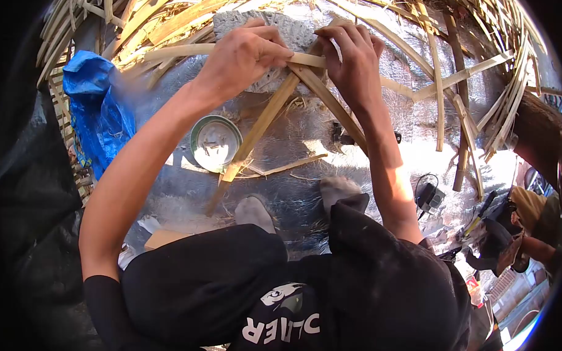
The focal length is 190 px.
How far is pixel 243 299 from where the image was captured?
0.222 meters

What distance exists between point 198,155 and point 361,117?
14.61 inches

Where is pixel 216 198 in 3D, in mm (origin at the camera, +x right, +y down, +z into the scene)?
(-145, 52, 407)

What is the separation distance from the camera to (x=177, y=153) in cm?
44.7

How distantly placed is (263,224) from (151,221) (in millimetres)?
442

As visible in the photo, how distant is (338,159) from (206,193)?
0.351m

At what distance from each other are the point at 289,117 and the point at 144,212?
59.1cm

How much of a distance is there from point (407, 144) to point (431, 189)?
0.162 metres

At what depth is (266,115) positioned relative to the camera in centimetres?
30.1

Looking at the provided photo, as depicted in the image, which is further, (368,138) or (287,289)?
(368,138)

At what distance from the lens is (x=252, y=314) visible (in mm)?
191

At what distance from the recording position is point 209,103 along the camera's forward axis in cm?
19.5

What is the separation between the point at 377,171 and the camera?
297 millimetres

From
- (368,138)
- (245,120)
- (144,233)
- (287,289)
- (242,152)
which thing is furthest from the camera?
(144,233)

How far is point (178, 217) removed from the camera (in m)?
0.522

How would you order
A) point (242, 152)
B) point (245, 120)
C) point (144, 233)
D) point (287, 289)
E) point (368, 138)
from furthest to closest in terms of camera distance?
1. point (144, 233)
2. point (245, 120)
3. point (242, 152)
4. point (368, 138)
5. point (287, 289)

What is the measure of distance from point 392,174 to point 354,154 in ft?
0.451

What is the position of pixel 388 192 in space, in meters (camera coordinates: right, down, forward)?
(0.188, 0.031, 0.294)

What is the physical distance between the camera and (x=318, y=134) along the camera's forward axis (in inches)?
15.60

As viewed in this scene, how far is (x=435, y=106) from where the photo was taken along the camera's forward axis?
33.4 centimetres

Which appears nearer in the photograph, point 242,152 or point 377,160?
point 377,160

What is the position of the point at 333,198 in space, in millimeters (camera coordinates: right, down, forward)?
(120, 53, 424)

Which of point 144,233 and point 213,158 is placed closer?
point 213,158
